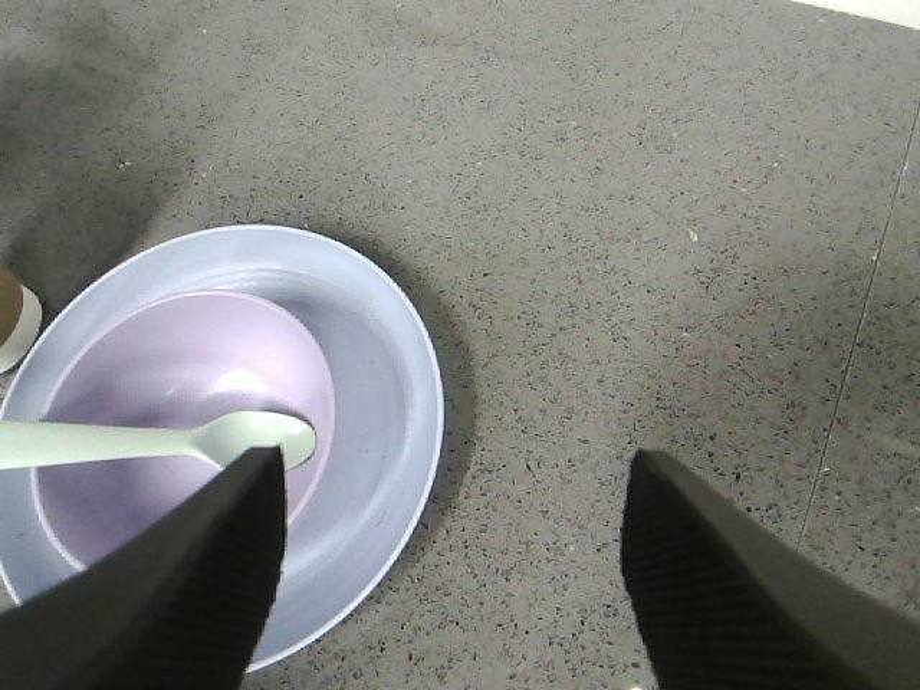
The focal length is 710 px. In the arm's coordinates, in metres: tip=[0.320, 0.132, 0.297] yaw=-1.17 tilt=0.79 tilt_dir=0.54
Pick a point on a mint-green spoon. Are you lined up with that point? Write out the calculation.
Mint-green spoon: at (30, 444)
Spot straight below the gripper: (517, 585)
Offset right in the image ≈ -0.201 m
Offset up in the image ≈ 0.051 m
Image right, in the arm's axes = (cos(yaw), sin(yaw)) = (cos(-1.17), sin(-1.17)) = (0.390, -0.921)
Image up, in the arm's axes = (-sin(yaw), cos(yaw)) = (0.921, 0.390)
Move = offset right · image right + offset up · image up = -0.201 · (0.390, -0.921) + 0.051 · (0.921, 0.390) = (-0.031, 0.205) m
Goal = tip + move = (0.320, 0.132) + (-0.031, 0.205) = (0.289, 0.337) m
Length of the move = √((-0.031)² + 0.205²) = 0.207 m
Lined up (within 0.02 m)? 0.207 ≥ 0.02, so no
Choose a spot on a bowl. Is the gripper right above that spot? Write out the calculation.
Bowl: at (352, 528)
Spot straight below the gripper: (517, 585)
Offset right in the image ≈ -0.075 m
Offset up in the image ≈ 0.024 m
Image right, in the arm's axes = (cos(yaw), sin(yaw)) = (cos(-1.17), sin(-1.17)) = (0.390, -0.921)
Image up, in the arm's axes = (-sin(yaw), cos(yaw)) = (0.921, 0.390)
Move = offset right · image right + offset up · image up = -0.075 · (0.390, -0.921) + 0.024 · (0.921, 0.390) = (-0.007, 0.078) m
Goal = tip + move = (0.320, 0.132) + (-0.007, 0.078) = (0.313, 0.210) m
Length of the move = √((-0.007)² + 0.078²) = 0.078 m
Lined up (within 0.02 m)? 0.078 ≥ 0.02, so no
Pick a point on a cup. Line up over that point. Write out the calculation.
Cup: at (20, 309)
Spot straight below the gripper: (517, 585)
Offset right in the image ≈ -0.271 m
Offset up in the image ≈ 0.143 m
Image right, in the arm's axes = (cos(yaw), sin(yaw)) = (cos(-1.17), sin(-1.17)) = (0.390, -0.921)
Image up, in the arm's axes = (-sin(yaw), cos(yaw)) = (0.921, 0.390)
Move = offset right · image right + offset up · image up = -0.271 · (0.390, -0.921) + 0.143 · (0.921, 0.390) = (0.026, 0.305) m
Goal = tip + move = (0.320, 0.132) + (0.026, 0.305) = (0.346, 0.437) m
Length of the move = √(0.026² + 0.305²) = 0.306 m
Already lined up (within 0.02 m)? 0.306 ≥ 0.02, so no
